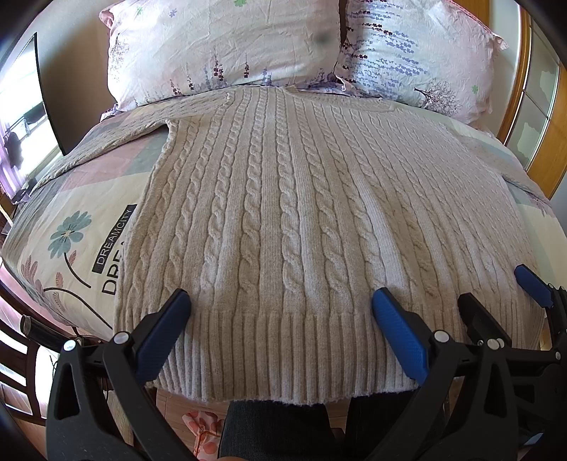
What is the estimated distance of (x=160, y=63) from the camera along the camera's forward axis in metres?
0.30

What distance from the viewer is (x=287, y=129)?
23.4 cm

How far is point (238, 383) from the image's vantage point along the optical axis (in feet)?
0.29

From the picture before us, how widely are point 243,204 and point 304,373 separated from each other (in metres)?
0.12

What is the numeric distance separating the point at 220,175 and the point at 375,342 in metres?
0.17

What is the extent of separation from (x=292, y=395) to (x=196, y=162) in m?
0.20

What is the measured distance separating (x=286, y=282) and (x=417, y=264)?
0.09 metres

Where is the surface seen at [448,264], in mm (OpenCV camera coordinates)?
(122, 23, 124)

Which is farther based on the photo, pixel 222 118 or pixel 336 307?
pixel 222 118

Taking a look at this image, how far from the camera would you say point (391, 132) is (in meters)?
0.26

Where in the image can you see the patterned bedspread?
(67, 241)

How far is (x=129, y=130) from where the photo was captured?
29.6cm

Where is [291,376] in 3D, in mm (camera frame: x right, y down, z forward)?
(5, 71, 91)

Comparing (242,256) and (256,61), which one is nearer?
(242,256)

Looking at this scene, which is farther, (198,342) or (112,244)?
(112,244)

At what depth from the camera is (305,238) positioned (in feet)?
0.45

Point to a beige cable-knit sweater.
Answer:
(284, 199)

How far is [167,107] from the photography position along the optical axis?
0.34 meters

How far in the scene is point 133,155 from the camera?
233 mm
